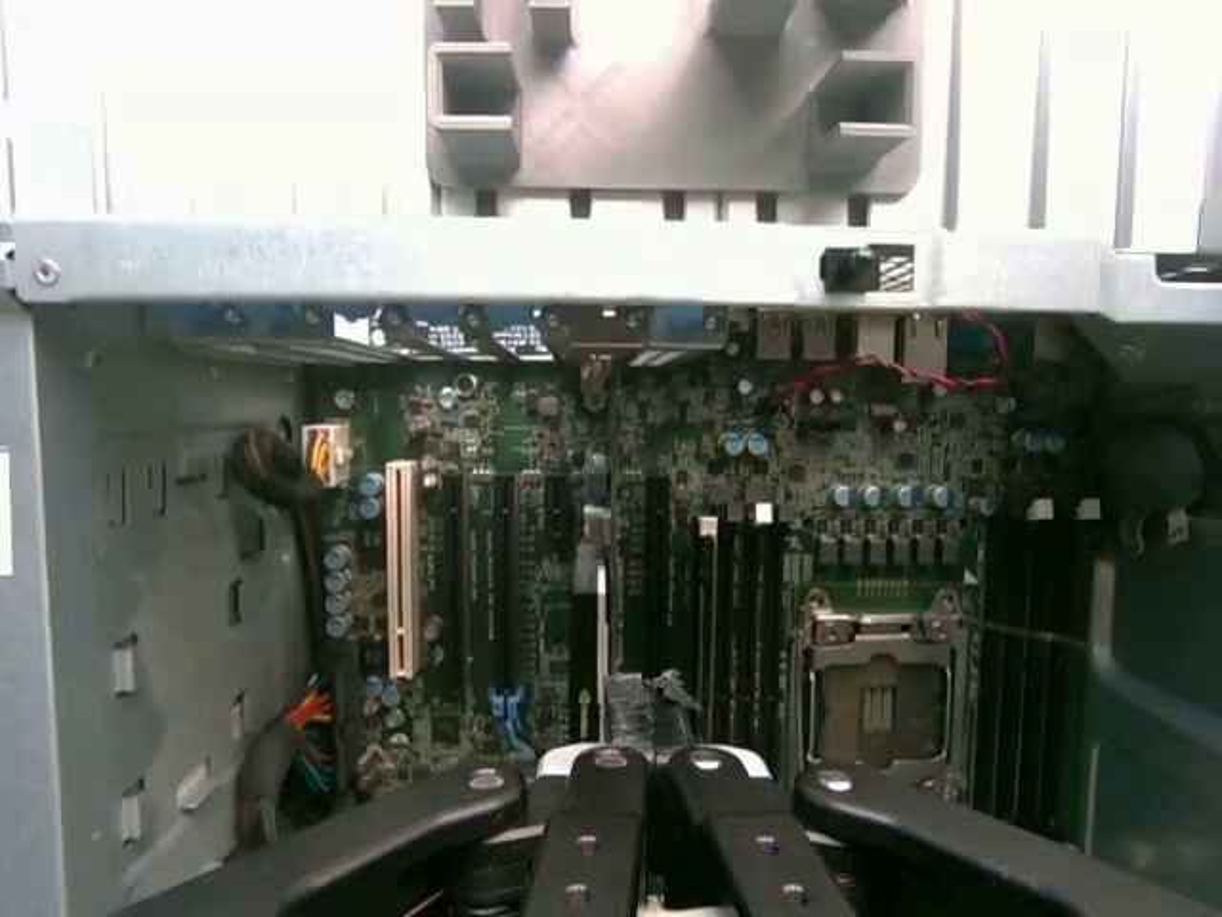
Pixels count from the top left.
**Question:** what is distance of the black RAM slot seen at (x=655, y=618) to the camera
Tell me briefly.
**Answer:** Roughly 310 mm from the viewpoint.

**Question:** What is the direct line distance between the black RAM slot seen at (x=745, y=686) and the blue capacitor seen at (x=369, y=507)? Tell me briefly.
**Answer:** 170 mm

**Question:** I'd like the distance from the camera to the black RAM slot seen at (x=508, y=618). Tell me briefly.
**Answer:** About 307 mm from the camera.

